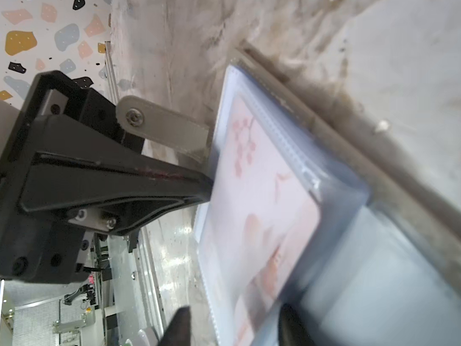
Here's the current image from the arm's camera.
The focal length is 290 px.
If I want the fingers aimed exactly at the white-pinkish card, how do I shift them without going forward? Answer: 8 mm right and 33 mm up, then it's aligned.
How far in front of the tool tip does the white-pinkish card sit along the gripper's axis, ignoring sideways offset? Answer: Roughly 7 mm.
